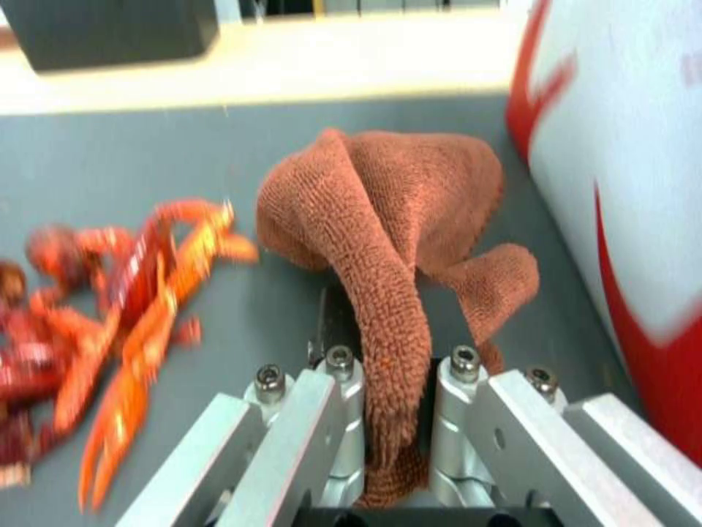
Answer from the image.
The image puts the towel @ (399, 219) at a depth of 13 centimeters.
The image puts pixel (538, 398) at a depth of 7 centimeters.
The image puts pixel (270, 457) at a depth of 6 centimeters.
